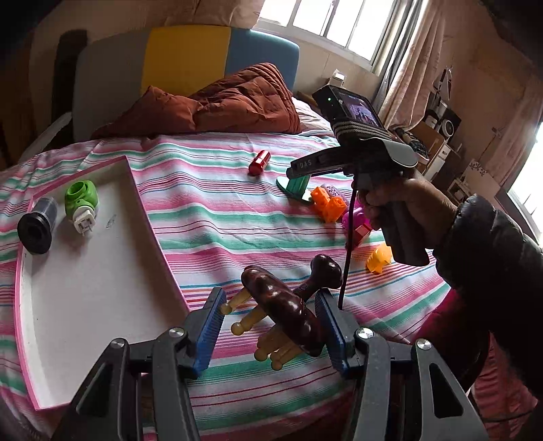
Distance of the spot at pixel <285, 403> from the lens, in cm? about 13.5 centimeters
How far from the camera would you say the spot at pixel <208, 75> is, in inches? about 27.4 inches
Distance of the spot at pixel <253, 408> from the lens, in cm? about 12.7 centimeters
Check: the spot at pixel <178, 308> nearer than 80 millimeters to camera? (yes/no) no
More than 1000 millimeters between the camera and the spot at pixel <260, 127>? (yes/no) no
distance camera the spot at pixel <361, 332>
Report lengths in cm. about 7.1 centimeters
